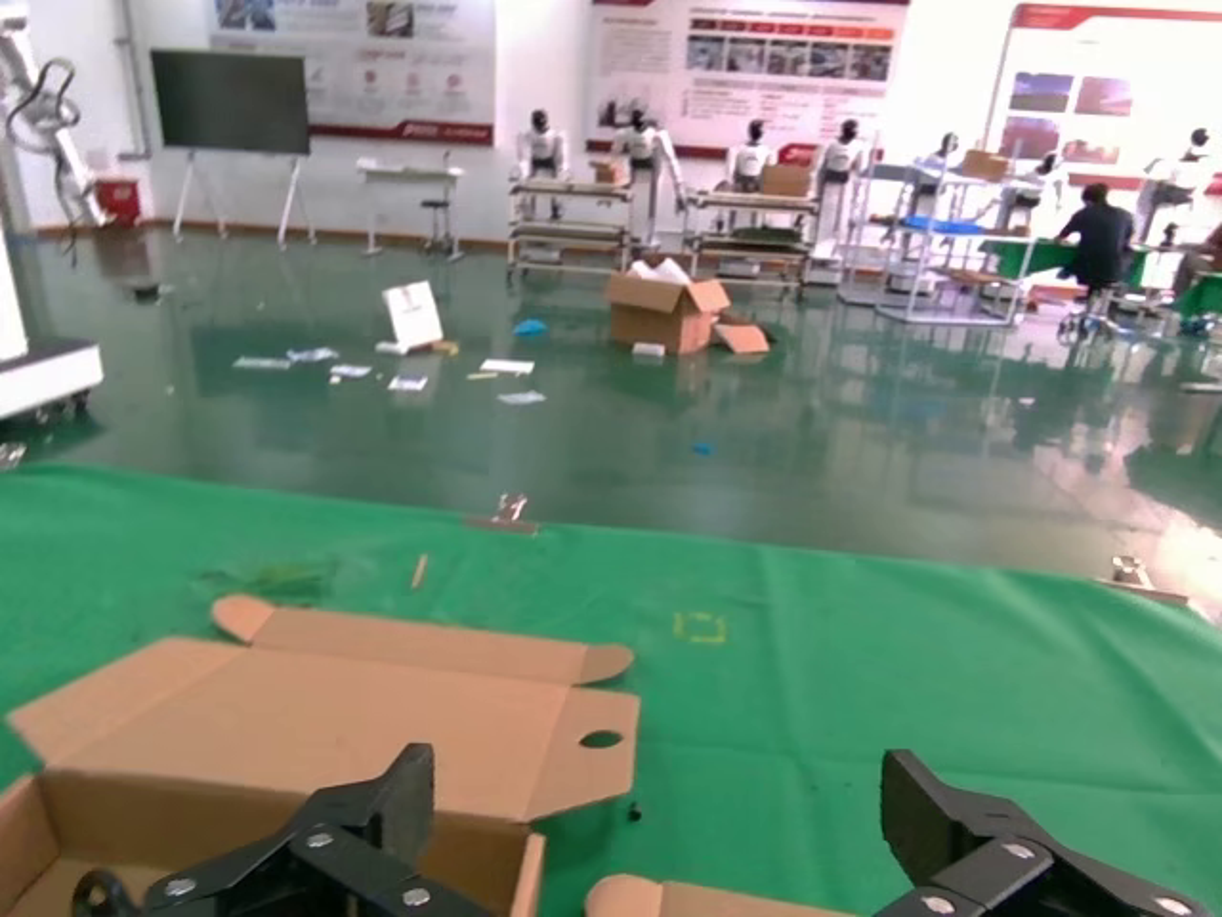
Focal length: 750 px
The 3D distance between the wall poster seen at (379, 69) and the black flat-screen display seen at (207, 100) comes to one thousand three hundred ninety-four millimetres.
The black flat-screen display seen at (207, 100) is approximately seven hundred nineteen millimetres in width.
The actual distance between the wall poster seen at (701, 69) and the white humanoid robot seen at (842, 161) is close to one thousand three hundred seventy-six millimetres.
